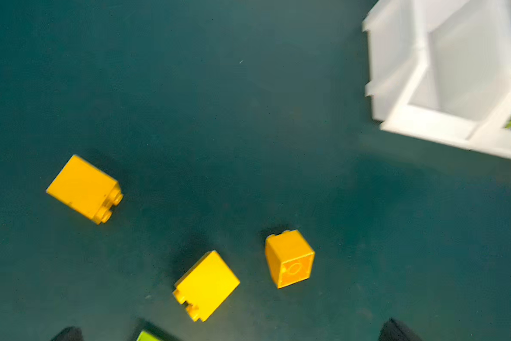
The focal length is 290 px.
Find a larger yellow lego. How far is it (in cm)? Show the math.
Pixel: (206, 285)
Edges: (189, 270), (221, 302)
Apparent size = sqrt((221 - 189)^2 + (302 - 270)^2) = 45 px
Actual size ≈ 3.3 cm
Depth = focal length * actual size / apparent size = 290 * 3.3 / 45 = 21.3 cm
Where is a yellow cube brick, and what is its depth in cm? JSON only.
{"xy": [82, 186], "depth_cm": 21.5}
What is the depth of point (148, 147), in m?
0.265
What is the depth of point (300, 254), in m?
0.245
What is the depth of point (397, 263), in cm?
29.6
